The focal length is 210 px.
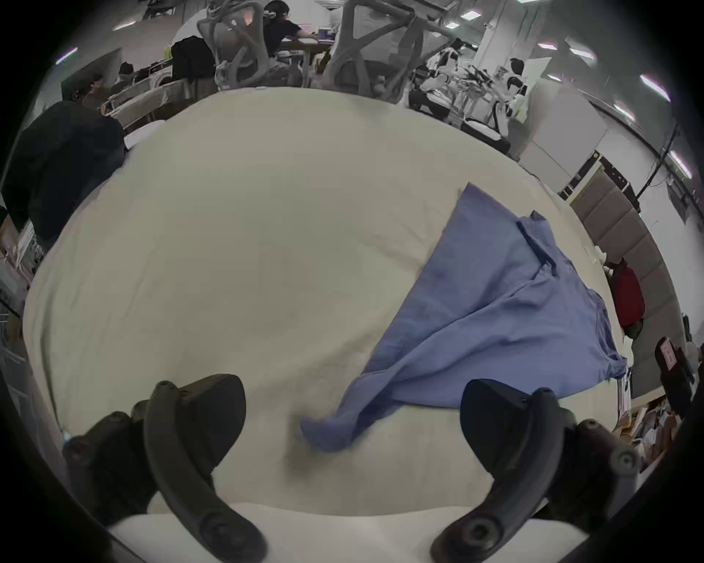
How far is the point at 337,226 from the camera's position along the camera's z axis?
22.5 centimetres

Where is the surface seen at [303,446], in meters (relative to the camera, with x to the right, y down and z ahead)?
(-0.035, 0.116, 0.115)

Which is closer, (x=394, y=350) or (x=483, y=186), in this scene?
(x=394, y=350)

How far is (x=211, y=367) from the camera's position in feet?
0.420

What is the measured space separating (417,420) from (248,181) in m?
0.331

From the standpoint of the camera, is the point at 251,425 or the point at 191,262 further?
the point at 191,262

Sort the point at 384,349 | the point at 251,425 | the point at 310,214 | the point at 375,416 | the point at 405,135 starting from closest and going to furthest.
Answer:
the point at 251,425
the point at 375,416
the point at 384,349
the point at 310,214
the point at 405,135

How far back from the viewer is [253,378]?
0.132 meters

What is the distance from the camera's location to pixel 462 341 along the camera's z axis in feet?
0.559

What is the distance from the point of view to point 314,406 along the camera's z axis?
13.2cm

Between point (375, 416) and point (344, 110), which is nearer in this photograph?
point (375, 416)

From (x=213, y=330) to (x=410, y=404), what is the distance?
16.9 centimetres

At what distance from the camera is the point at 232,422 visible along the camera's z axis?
0.064 metres

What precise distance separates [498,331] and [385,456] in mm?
165

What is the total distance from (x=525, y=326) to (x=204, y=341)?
33.6cm

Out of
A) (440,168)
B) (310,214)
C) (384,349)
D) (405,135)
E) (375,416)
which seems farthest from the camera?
(405,135)

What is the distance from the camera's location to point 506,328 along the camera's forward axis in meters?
0.187

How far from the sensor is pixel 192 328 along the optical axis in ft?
0.453

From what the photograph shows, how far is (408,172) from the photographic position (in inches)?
12.85

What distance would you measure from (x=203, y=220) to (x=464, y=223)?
34.3cm

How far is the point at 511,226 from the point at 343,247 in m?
0.321

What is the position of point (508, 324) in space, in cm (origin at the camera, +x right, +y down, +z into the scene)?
(17.5, 4.8, 19.0)

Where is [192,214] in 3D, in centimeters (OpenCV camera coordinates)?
(-19.4, -8.1, 19.6)
